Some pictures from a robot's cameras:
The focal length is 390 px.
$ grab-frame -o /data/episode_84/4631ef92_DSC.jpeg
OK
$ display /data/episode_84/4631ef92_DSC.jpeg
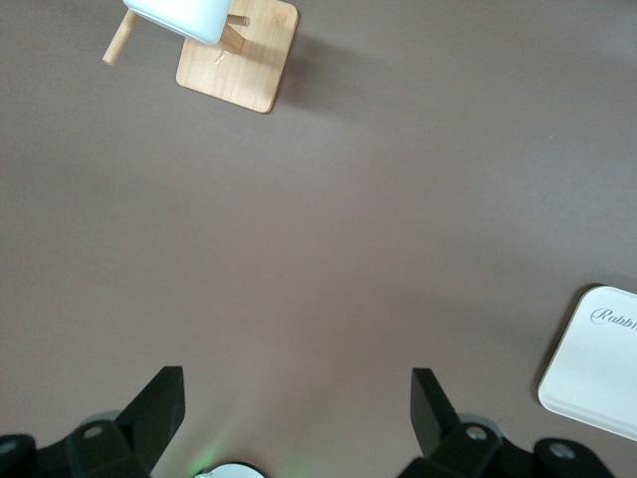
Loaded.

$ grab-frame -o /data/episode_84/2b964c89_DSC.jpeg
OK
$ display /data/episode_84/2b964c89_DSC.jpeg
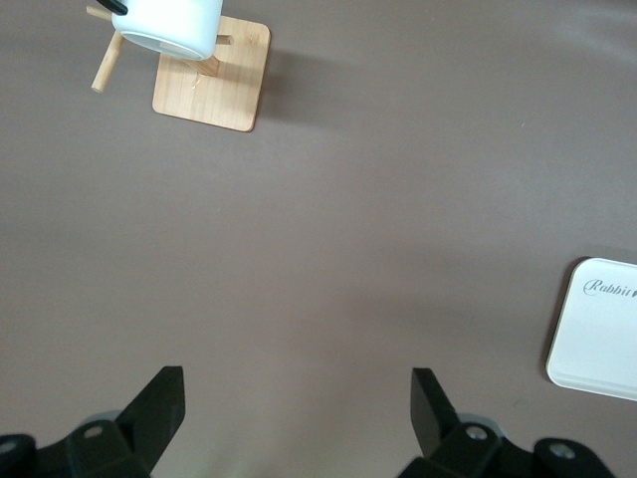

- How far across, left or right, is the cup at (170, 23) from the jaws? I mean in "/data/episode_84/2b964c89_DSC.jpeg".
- left by 12 cm
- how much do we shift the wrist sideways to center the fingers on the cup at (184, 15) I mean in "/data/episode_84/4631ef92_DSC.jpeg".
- left by 11 cm
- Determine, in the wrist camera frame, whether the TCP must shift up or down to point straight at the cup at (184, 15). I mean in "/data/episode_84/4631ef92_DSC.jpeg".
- up
